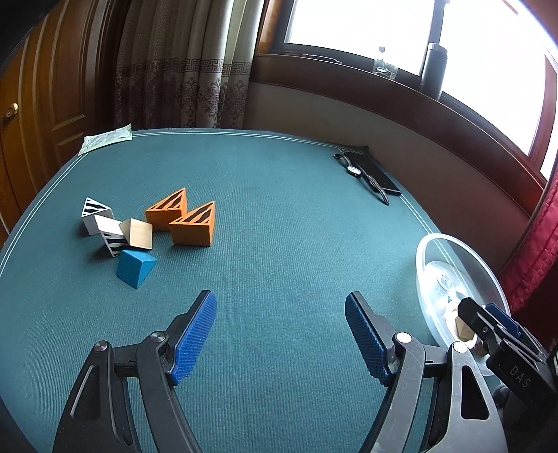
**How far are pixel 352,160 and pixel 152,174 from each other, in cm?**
40.6 centimeters

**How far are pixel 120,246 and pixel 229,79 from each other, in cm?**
65.5 centimeters

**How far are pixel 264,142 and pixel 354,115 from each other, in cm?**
29.7 centimeters

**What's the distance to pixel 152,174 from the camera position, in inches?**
11.3 inches

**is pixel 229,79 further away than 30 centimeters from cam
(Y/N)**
Y

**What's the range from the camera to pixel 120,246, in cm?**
17.4 centimeters

